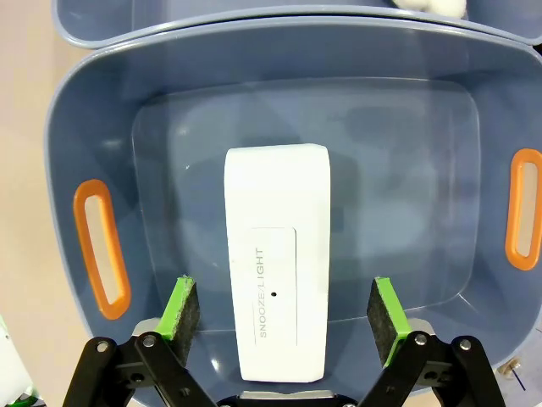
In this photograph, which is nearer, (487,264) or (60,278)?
(487,264)

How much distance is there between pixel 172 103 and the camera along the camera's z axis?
7.79 inches

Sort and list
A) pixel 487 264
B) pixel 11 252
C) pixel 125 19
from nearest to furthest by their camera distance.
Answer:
pixel 125 19
pixel 487 264
pixel 11 252

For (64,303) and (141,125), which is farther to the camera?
(64,303)

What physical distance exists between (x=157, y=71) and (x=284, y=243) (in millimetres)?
116

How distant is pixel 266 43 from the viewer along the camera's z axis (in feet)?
0.438

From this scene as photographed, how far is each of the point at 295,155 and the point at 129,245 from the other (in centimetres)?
12.7

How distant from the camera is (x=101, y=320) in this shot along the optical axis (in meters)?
0.148

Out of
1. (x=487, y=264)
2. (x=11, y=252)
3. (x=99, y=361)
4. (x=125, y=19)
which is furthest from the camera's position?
(x=11, y=252)

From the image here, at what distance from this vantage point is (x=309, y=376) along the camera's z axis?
6.30 inches

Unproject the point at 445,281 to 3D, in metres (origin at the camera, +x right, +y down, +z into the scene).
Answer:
(0.147, 0.061, 0.227)

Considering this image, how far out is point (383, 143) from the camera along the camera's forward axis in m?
0.207

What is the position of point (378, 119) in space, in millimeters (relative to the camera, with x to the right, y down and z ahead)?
(76, -64, 203)

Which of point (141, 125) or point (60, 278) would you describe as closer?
point (141, 125)

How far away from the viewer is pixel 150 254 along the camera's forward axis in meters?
0.217

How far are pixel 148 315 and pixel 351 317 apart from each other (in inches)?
6.22

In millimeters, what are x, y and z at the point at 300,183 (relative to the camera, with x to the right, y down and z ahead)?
(13, -12, 136)

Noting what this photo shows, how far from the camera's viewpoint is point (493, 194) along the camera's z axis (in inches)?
7.61

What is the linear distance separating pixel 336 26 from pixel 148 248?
0.190 m

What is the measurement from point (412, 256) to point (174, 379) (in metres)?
0.201

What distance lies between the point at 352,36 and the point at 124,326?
208 mm

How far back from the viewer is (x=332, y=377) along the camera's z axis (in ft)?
0.573

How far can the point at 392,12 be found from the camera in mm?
111
